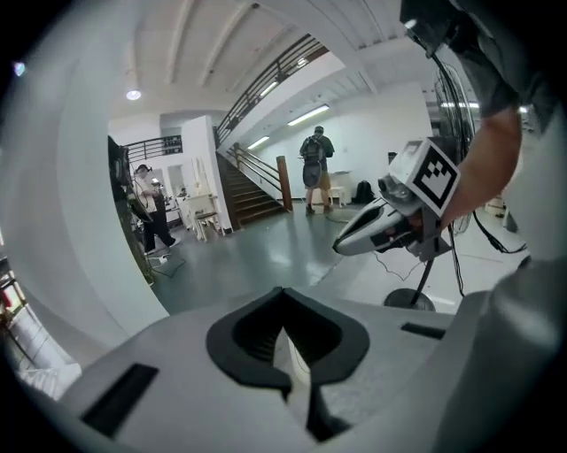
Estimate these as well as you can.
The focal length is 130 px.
**Compared to the point at (x=322, y=226), how much farther from the lens is the point at (x=190, y=117)?**
about 2.90 metres

**Compared to the point at (x=325, y=239), how much farther from the lens is the point at (x=244, y=221)?**
about 1.14 metres

**Compared to the point at (x=225, y=242), how much farther from the lens is the point at (x=255, y=189)?**
about 1.76 metres

**What's the as-the-crow-flies distance from the point at (x=322, y=226) to the point at (x=244, y=221)?**
about 1.54 metres

**Tell me how far into the scene the point at (x=166, y=169) sits, measured from the camera.**
about 4.21 metres

**Distance between the point at (x=190, y=117) and the point at (x=166, y=169) please**
about 3.11 metres

